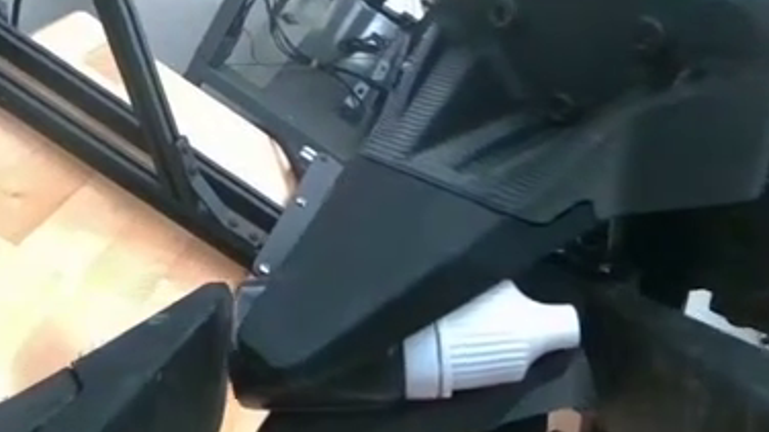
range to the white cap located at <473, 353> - 9.0 cm
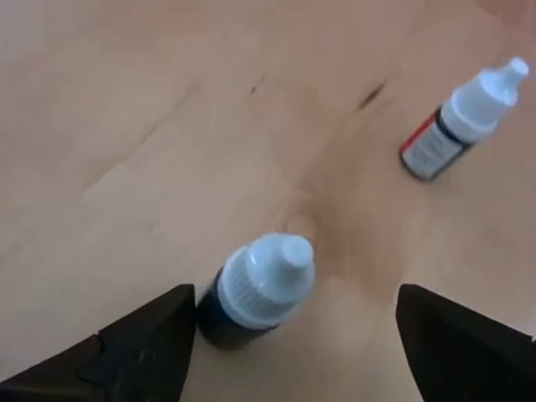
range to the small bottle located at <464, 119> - 13.0 cm
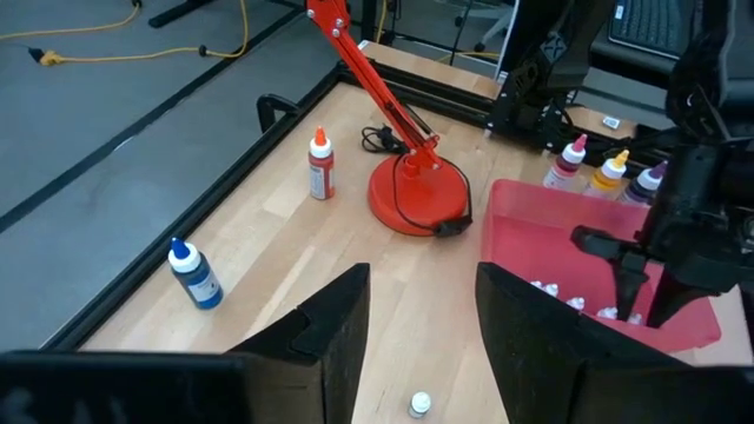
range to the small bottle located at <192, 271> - 38.8 cm
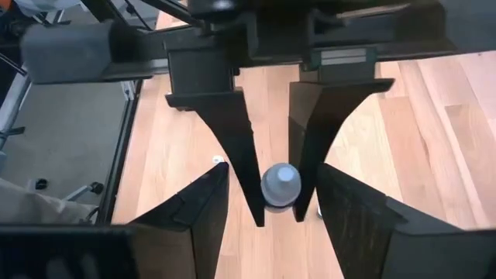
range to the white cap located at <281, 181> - 10.2 cm
